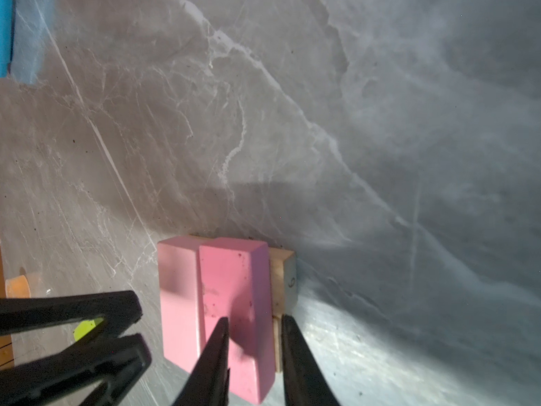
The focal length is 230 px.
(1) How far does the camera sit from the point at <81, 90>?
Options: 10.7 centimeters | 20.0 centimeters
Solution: 20.0 centimeters
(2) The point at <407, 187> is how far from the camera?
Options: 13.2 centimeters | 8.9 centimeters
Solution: 8.9 centimeters
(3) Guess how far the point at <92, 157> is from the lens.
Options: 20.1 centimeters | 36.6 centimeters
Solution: 20.1 centimeters
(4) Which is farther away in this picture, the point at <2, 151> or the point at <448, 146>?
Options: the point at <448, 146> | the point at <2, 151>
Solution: the point at <2, 151>
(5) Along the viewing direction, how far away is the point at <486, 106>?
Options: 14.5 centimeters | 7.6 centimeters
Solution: 7.6 centimeters
